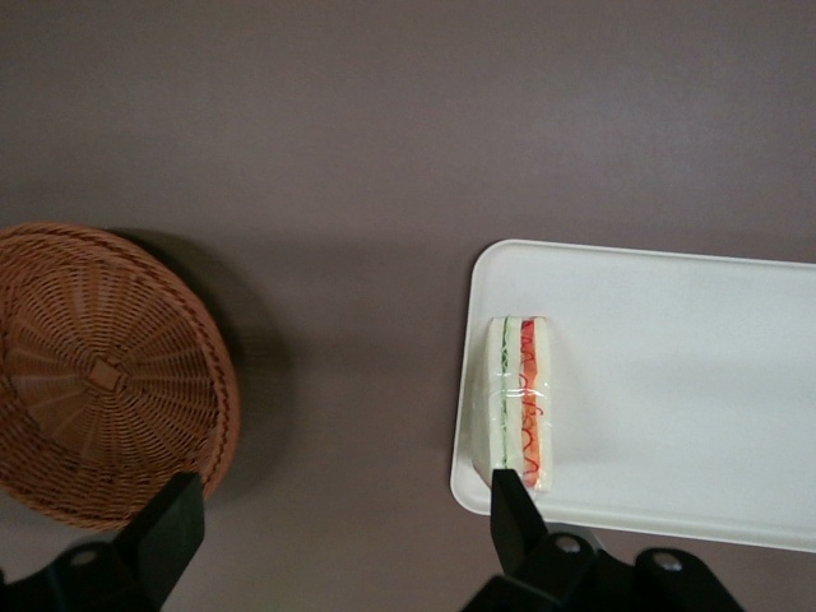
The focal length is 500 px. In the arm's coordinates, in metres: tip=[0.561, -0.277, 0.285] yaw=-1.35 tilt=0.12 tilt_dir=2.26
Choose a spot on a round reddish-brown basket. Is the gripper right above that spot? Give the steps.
Round reddish-brown basket: at (120, 388)
Going straight down, the gripper lands at: (430, 300)
Error right in the picture ≈ -0.296 m
Error up in the picture ≈ -0.083 m
Picture right, in the arm's axes = (cos(yaw), sin(yaw)) = (cos(-1.35), sin(-1.35)) = (0.219, -0.976)
Picture up, in the arm's axes = (-sin(yaw), cos(yaw)) = (0.976, 0.219)
Move = error right · picture right + error up · picture up = -0.296 · (0.219, -0.976) + (-0.083) · (0.976, 0.219) = (-0.146, 0.271) m
Goal = tip + move = (0.561, -0.277) + (-0.146, 0.271) = (0.415, -0.006) m
Length of the move = √((-0.146)² + 0.271²) = 0.308 m
Lined up (within 0.02 m)? 0.308 ≥ 0.02, so no
